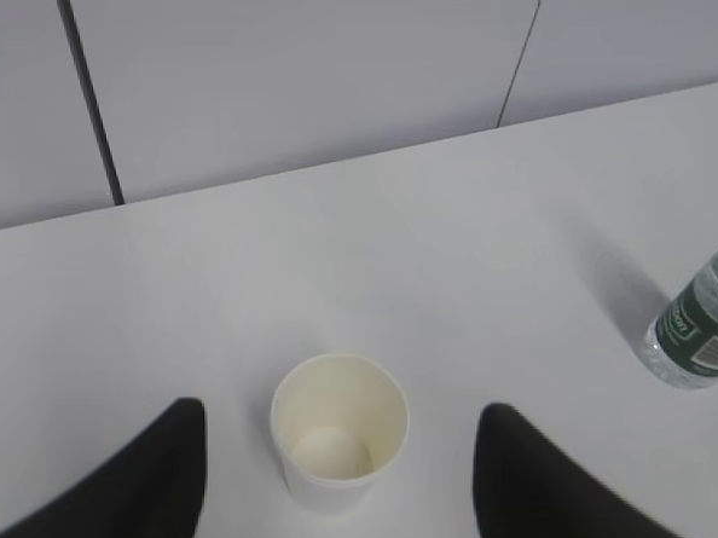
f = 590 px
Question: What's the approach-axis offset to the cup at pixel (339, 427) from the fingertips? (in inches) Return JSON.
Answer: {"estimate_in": 9.0}

